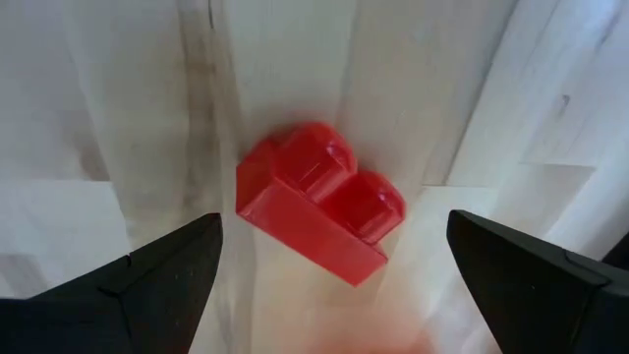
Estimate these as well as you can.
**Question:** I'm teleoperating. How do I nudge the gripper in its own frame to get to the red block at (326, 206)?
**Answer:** You'd move 0.6 centimetres to the left, 0.6 centimetres up and 0.6 centimetres forward.

